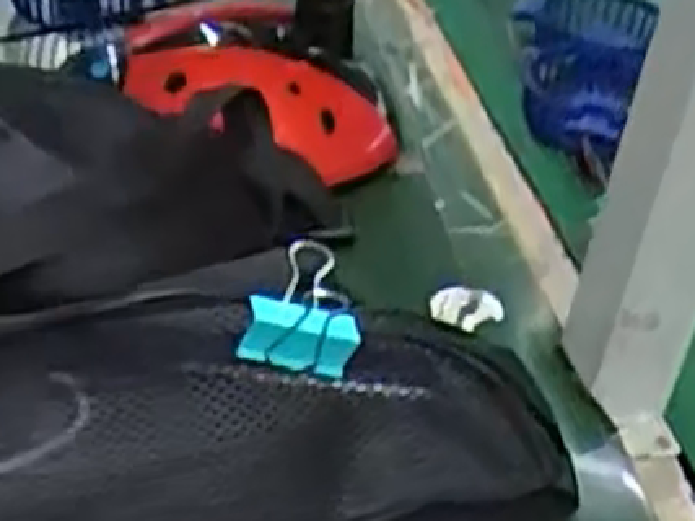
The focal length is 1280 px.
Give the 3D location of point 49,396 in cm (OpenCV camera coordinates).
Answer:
(-10.8, 4.9, 46.0)

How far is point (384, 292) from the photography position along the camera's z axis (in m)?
0.647

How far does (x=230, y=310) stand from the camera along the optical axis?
0.454m

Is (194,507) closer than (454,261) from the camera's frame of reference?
Yes

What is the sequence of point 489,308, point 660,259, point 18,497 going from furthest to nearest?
1. point 489,308
2. point 660,259
3. point 18,497

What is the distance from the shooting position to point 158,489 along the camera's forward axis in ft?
1.535

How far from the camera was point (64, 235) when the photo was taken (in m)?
0.545

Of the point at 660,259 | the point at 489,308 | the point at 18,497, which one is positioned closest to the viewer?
the point at 18,497

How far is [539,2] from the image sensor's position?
2.768 ft

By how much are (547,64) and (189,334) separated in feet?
1.316

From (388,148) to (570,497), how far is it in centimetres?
26.8

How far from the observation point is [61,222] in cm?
54.6

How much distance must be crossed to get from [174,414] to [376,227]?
221 millimetres

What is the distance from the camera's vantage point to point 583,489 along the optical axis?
51.2cm

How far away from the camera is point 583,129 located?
71.2 cm

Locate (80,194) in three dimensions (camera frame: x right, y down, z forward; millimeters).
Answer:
(-117, -29, 559)

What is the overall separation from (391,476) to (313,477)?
0.097 ft

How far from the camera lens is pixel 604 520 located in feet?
1.638

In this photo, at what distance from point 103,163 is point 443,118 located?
0.748 feet

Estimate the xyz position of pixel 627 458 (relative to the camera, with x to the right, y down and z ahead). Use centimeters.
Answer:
(11.6, 8.2, 53.4)

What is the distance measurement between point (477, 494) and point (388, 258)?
18.8 centimetres

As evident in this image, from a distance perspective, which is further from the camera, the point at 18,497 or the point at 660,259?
the point at 660,259

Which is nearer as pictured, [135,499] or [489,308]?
[135,499]
